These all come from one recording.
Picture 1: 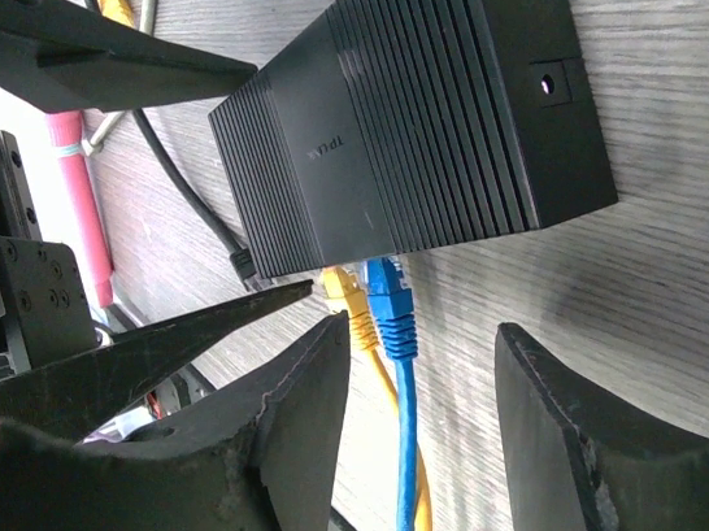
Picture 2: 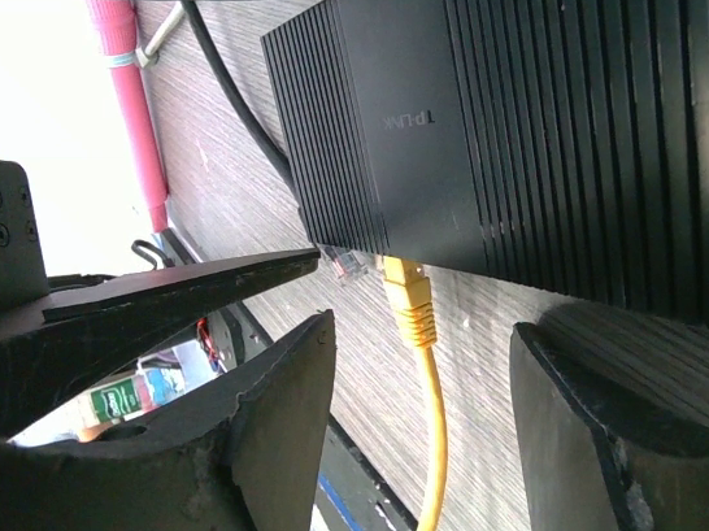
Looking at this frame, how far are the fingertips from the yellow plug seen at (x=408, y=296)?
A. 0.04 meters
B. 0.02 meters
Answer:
B.
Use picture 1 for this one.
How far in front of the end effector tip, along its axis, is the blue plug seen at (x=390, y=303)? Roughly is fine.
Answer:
0.02 meters
